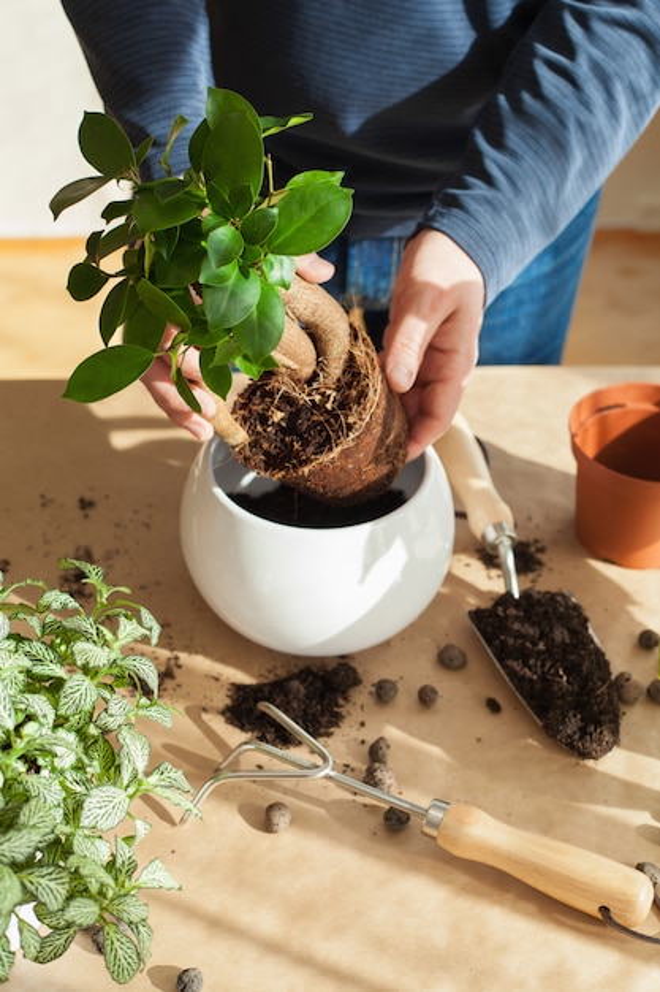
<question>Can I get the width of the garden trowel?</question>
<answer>7.3 cm</answer>
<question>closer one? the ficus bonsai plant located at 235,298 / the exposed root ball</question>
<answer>the ficus bonsai plant</answer>
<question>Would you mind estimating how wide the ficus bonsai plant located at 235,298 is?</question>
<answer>18.6 cm</answer>
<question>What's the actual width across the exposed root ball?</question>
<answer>11.3 cm</answer>
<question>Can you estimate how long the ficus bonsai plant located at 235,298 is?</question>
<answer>26.3 cm</answer>
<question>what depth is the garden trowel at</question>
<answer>112.6 cm</answer>
